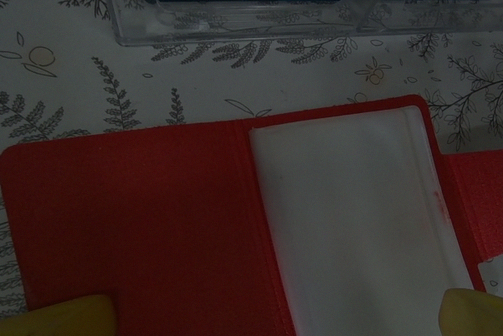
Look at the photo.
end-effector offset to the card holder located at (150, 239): left by 0.041 m / up by 0.011 m / forward by 0.019 m
